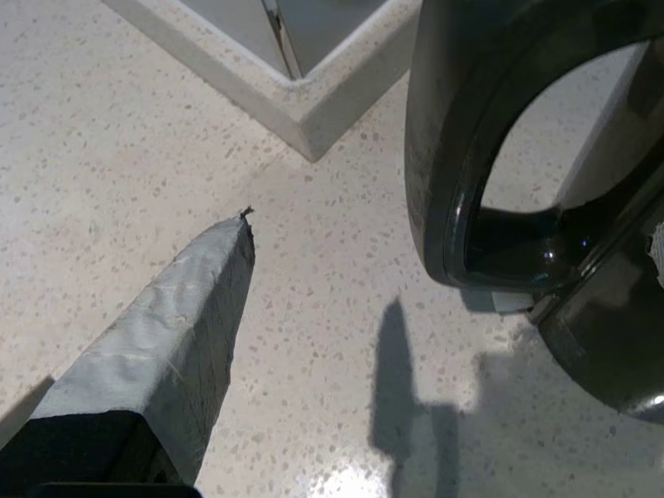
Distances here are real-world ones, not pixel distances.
pixel <159, 445>–pixel <18, 122> distance ... 339 mm
Euclidean pixel <70, 462>–pixel <154, 103> ... 308 mm
depth to pixel <159, 445> ... 86 mm
farther item, pixel <379, 31> vs pixel <18, 122> ... pixel <18, 122>
depth of pixel <564, 320> ... 217 mm
measured depth of pixel <111, 103> ... 355 mm
measured distance pixel <379, 31> to pixel <111, 103> ... 176 mm
closer: pixel <154, 103> or pixel <70, 462> ... pixel <70, 462>
